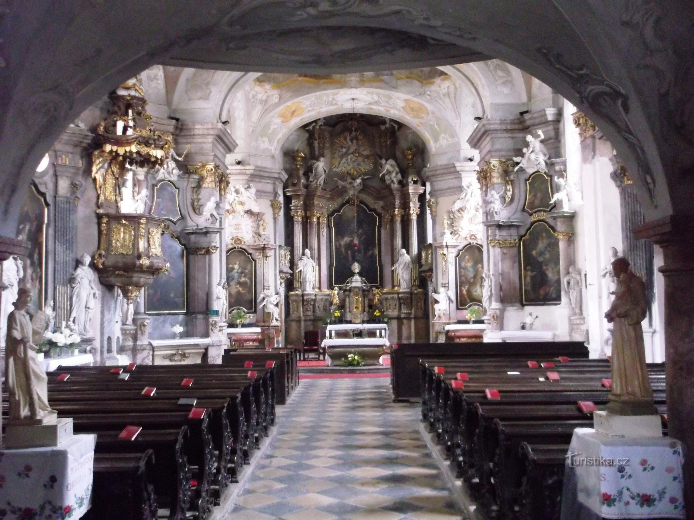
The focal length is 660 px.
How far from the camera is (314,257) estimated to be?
24.9 meters

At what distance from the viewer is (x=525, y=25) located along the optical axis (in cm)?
533

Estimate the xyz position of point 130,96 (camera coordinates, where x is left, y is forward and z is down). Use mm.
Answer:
(3814, 11594, -2887)

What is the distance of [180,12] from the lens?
210 inches

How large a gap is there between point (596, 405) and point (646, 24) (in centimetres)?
313

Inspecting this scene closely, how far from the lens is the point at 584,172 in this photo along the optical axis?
12.2 m

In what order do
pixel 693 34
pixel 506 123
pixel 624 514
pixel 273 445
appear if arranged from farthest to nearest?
pixel 506 123 > pixel 273 445 > pixel 693 34 > pixel 624 514

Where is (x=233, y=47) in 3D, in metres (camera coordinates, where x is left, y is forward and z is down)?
(1.13, 6.55, -2.12)

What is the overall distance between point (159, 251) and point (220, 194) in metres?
4.97

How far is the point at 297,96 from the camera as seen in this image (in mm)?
21406

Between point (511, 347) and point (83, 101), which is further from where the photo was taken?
point (511, 347)

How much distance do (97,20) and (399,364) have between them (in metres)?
8.18

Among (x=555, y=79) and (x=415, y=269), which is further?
(x=415, y=269)

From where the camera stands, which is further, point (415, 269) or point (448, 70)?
point (415, 269)

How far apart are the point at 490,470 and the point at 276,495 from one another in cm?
201

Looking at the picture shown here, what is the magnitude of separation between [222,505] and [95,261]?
735 cm

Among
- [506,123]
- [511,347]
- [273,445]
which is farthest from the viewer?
[506,123]

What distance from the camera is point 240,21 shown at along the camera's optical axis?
588 cm

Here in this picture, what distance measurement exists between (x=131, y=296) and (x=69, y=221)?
1.94 meters

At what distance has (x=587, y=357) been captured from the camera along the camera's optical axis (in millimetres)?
11320

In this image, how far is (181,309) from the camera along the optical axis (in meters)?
16.3

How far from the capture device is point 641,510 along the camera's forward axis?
147 inches

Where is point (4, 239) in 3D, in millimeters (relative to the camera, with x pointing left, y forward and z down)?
(2289, 4387, -138)
